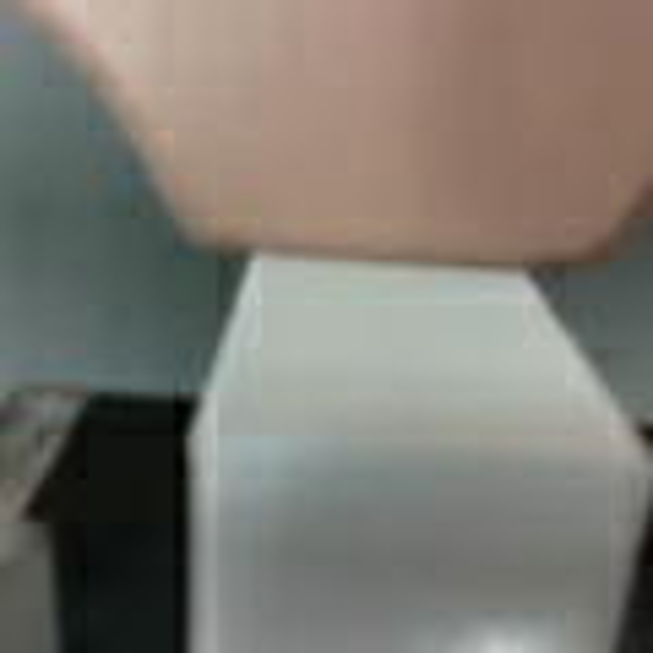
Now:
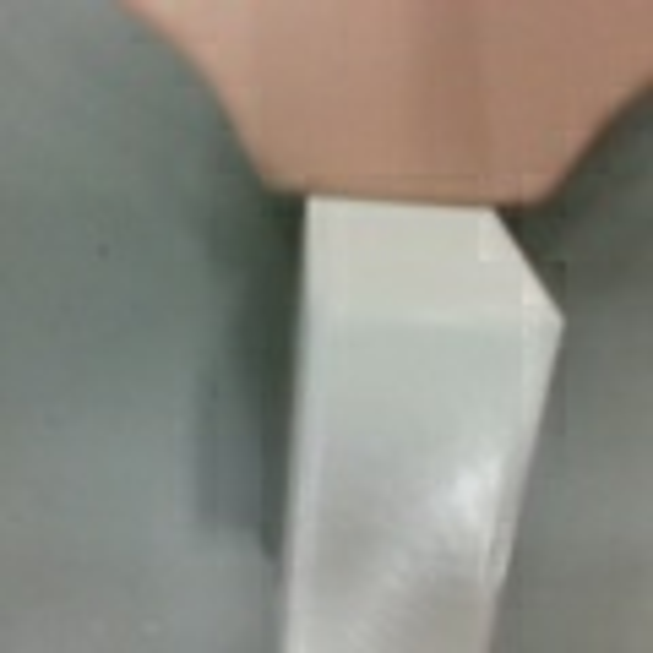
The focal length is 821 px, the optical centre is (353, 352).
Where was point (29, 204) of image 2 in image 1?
[68, 275]
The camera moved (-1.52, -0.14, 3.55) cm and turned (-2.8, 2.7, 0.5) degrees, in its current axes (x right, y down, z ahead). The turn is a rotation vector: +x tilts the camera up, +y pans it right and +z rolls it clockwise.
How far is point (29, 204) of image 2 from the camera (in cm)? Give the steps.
In image 1: (68, 275)
Lens distortion: small
Corrected for the turn = (68, 275) rotated by (2.8, -2.7, -0.5) degrees = (21, 235)
Disparity in y = 235 − 204 = 31 px
Pixels from centre = 235 − 352 = -117 px
Depth = (focal length × move down − pixels from centre × move ahead) ÷ disparity = (821 × (-0.14) − (-117) × 3.55) ÷ 31 = (-114.94 − (-415.35)) ÷ 31 = 300.41 ÷ 31 = 9.7 cm
